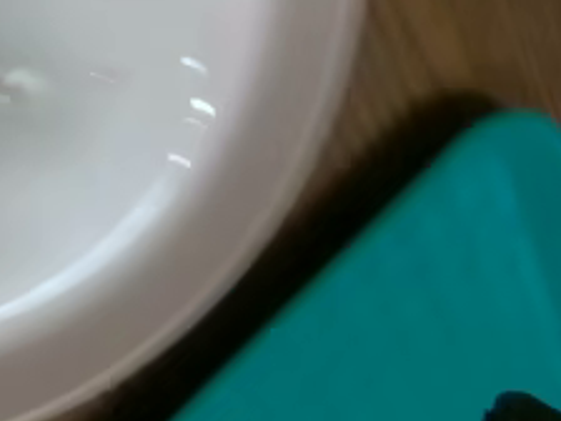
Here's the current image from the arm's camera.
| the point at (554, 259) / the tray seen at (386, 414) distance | 8.9 cm |
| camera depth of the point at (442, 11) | 26.0 cm |
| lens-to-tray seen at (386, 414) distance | 29.7 cm |
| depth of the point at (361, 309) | 27.3 cm |
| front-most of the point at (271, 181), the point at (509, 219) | The point at (271, 181) |
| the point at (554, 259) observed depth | 33.0 cm |
